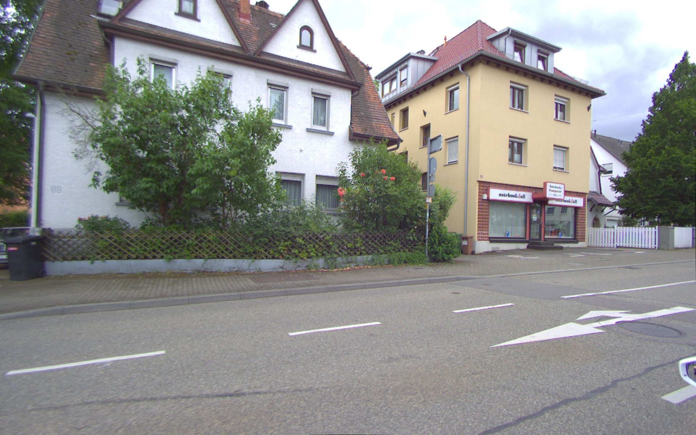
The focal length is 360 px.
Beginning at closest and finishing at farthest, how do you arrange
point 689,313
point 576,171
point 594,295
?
point 689,313 < point 594,295 < point 576,171

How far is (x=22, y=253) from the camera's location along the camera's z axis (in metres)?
8.72

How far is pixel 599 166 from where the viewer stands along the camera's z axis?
3963cm

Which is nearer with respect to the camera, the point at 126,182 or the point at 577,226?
the point at 126,182

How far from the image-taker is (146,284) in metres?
8.26

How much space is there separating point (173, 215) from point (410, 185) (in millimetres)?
7114

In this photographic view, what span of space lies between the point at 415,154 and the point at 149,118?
16250 mm

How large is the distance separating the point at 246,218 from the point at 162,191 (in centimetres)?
225

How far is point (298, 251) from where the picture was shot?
10.7 metres

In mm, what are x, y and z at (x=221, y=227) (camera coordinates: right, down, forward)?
(-3758, 197, 10383)

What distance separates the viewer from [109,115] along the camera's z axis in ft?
26.1

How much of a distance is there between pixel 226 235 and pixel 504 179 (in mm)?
14548

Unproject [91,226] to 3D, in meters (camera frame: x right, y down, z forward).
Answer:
(-7.30, 0.17, 10.04)

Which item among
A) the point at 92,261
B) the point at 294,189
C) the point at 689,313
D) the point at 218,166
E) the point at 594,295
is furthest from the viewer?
the point at 294,189

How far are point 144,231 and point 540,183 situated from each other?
752 inches

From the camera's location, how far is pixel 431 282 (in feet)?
30.7

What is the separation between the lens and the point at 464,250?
688 inches

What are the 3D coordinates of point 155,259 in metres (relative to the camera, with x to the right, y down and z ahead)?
(-5.31, 1.01, 9.71)

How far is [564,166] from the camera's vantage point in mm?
21080

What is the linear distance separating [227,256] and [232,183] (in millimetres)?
2033

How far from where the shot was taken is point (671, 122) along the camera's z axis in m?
24.7

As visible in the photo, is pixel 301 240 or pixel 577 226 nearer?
pixel 301 240

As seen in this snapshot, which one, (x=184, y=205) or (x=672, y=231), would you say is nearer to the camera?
(x=184, y=205)
